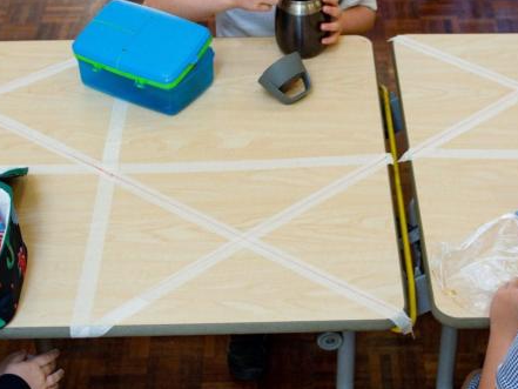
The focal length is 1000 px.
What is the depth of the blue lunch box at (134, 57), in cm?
172.4
